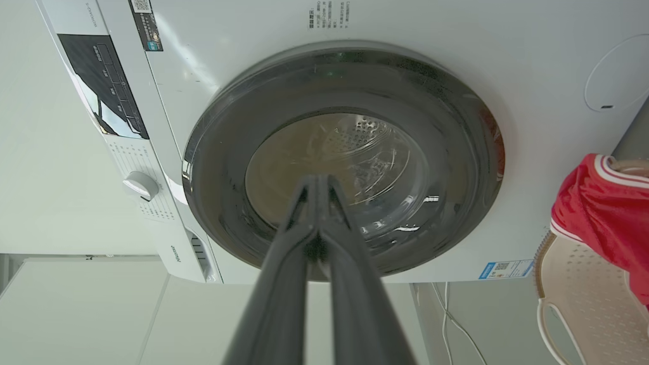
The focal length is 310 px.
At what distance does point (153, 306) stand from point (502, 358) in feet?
4.50

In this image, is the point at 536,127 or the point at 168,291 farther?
the point at 168,291

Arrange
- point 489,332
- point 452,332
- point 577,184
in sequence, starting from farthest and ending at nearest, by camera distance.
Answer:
point 452,332 → point 489,332 → point 577,184

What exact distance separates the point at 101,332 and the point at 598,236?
168.9 centimetres

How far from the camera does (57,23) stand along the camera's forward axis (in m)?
0.36

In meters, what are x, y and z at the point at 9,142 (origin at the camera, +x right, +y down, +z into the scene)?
(-1.248, -0.154, 1.149)

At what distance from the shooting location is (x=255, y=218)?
0.56m

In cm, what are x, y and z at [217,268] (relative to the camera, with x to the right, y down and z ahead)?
(-23.5, 18.6, 68.1)

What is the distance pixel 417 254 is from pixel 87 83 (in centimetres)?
60.9

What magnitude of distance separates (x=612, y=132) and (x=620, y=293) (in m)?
0.26

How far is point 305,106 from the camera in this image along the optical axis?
1.295 feet

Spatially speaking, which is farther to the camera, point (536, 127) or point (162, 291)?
point (162, 291)

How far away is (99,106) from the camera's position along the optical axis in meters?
0.43

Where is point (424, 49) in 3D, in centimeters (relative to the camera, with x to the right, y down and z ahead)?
(12.2, -16.5, 38.1)

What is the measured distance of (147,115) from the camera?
43.3 centimetres

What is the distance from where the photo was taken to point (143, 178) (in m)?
0.51

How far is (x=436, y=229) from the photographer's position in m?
0.57

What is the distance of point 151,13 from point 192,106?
0.398 ft

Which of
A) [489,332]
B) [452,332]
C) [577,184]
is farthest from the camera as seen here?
[452,332]

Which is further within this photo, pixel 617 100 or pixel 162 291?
pixel 162 291

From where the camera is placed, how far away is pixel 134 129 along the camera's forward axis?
1.478ft

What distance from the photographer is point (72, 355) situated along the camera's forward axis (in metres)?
1.23

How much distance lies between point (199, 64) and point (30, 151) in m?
1.31
